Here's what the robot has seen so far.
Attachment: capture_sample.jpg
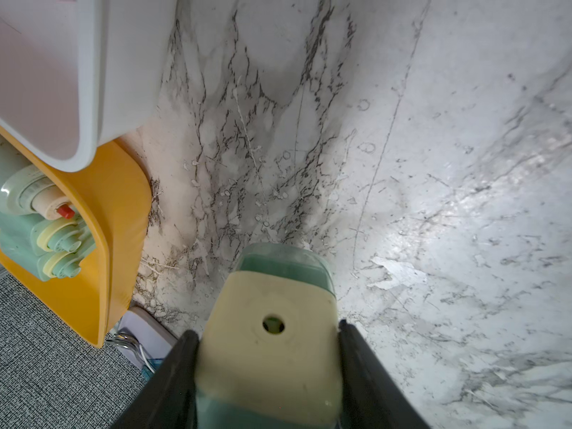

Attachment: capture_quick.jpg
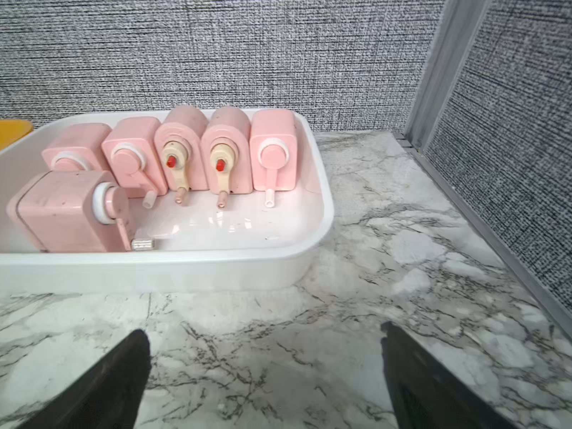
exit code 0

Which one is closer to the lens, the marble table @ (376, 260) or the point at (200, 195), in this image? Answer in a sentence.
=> That's the marble table @ (376, 260).
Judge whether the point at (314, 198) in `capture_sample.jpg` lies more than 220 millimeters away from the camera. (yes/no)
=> No
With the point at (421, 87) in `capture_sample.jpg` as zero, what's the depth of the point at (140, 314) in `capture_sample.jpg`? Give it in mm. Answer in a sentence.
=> The point at (140, 314) in `capture_sample.jpg` is 275 millimeters farther back.
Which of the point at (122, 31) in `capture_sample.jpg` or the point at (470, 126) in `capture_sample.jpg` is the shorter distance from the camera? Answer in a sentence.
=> That would be the point at (122, 31) in `capture_sample.jpg`.
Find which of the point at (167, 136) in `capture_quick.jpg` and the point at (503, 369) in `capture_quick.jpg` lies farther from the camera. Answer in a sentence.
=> The farther one is the point at (167, 136) in `capture_quick.jpg`.
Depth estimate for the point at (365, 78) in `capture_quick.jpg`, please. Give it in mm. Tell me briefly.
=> About 437 millimeters from the camera.
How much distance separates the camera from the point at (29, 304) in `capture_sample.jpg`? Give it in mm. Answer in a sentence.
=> The camera is 549 millimeters from the point at (29, 304) in `capture_sample.jpg`.
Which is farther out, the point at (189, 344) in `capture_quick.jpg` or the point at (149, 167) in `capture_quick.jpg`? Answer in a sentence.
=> It would be the point at (149, 167) in `capture_quick.jpg`.
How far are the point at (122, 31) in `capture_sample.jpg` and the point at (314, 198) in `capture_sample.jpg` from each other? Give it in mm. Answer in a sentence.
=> I'd say 137 millimeters.
